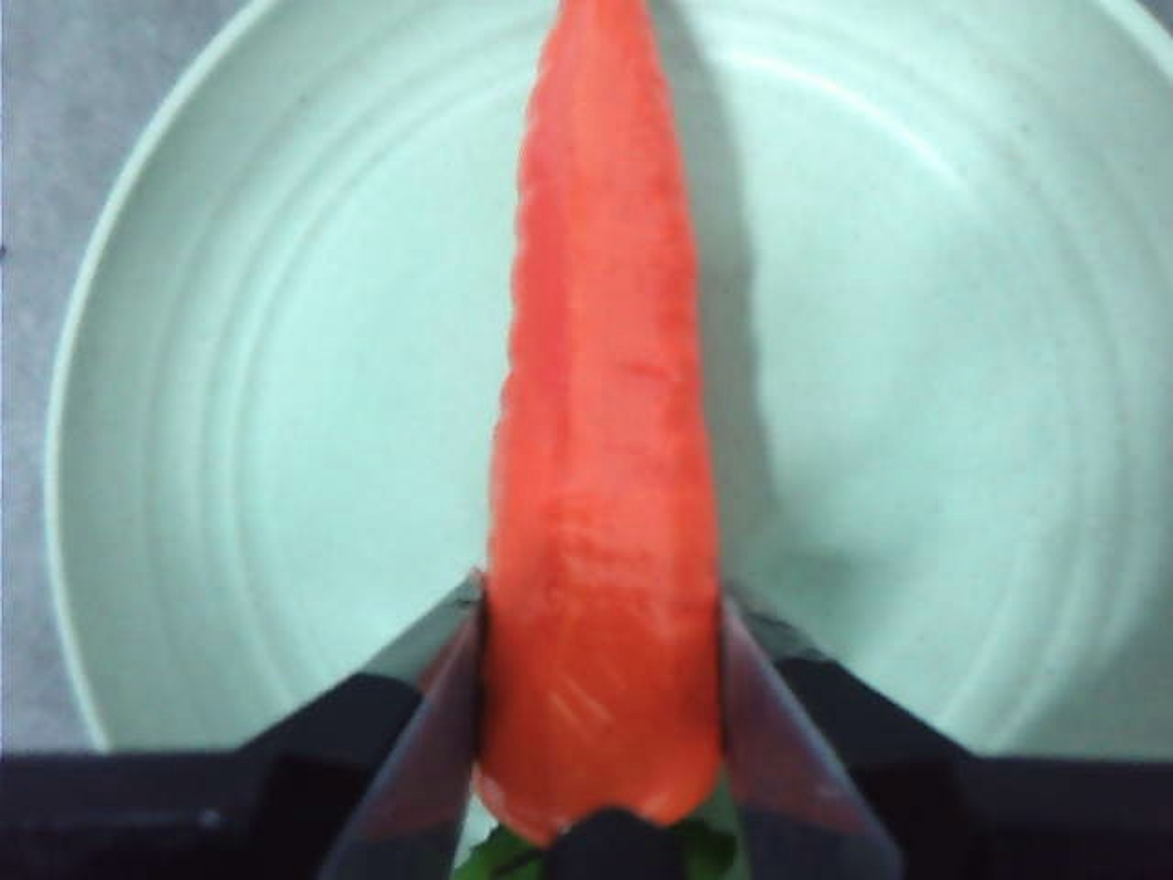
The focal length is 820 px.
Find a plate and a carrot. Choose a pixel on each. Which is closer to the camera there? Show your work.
Plate: pixel (237, 367), depth ≈ 17.0 cm
Carrot: pixel (596, 440), depth ≈ 11.4 cm
Comparison: 11.4 < 17.0
Closer to the camera: carrot
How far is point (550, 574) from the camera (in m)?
0.11
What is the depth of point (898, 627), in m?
0.14
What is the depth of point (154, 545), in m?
0.16
